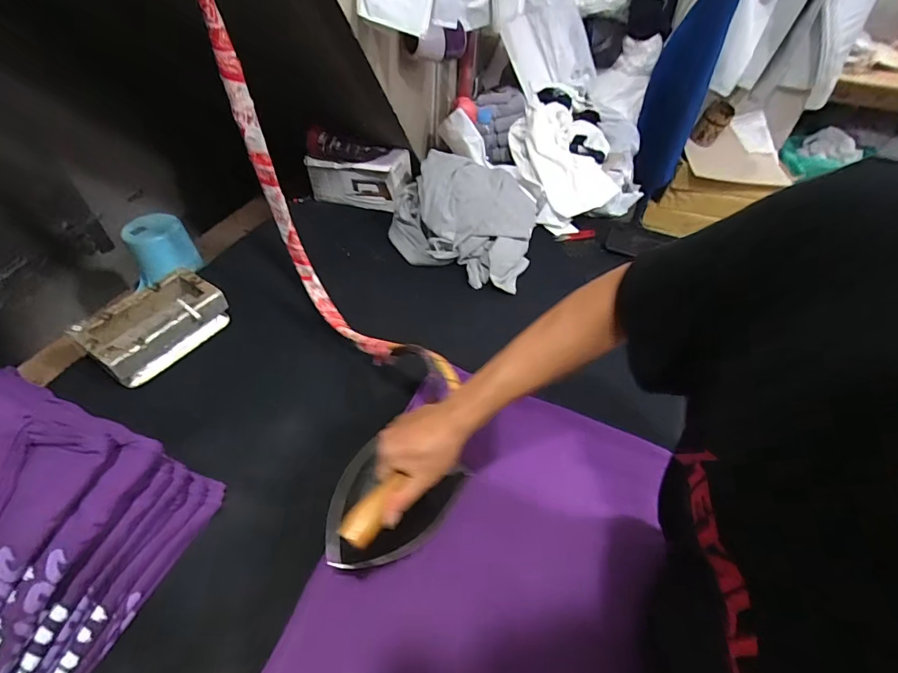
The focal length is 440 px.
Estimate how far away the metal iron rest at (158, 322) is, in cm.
82.6
